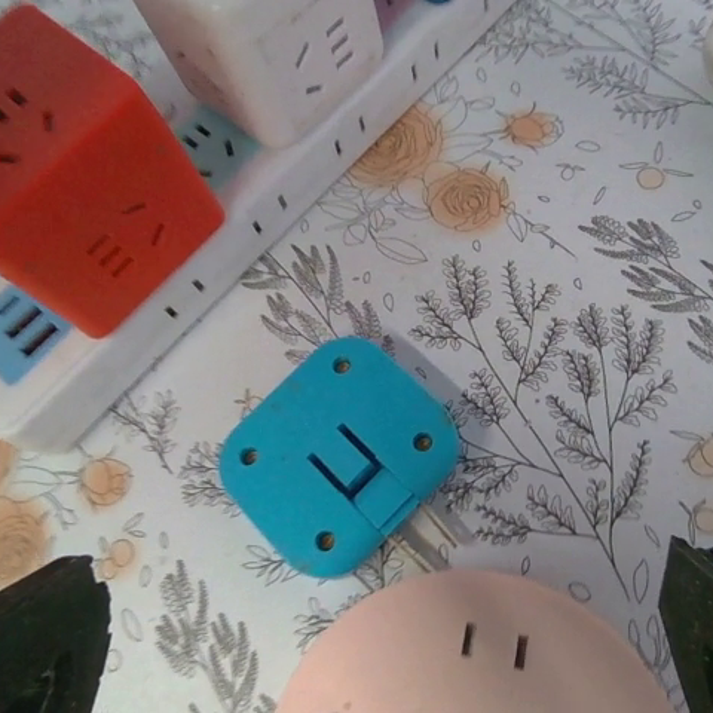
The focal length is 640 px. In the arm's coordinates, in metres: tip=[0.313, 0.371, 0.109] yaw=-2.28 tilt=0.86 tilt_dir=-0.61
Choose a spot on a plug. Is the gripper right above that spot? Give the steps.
Plug: at (340, 452)
Going straight down, the gripper lands at: (435, 610)
Error right in the image ≈ -0.028 m
Error up in the image ≈ 0.045 m
Image right, in the arm's axes = (cos(yaw), sin(yaw)) = (cos(-2.28), sin(-2.28)) = (-0.651, -0.759)
Image up, in the arm's axes = (-sin(yaw), cos(yaw)) = (0.759, -0.651)
Move = error right × image right + error up × image up = -0.028 × (-0.651, -0.759) + 0.045 × (0.759, -0.651) = (0.052, -0.008) m
New position = tip + move = (0.313, 0.371) + (0.052, -0.008) = (0.365, 0.363) m
Length of the move = √(0.052² + (-0.008)²) = 0.053 m
Lined up (within 0.02 m)? 0.053 ≥ 0.02, so no
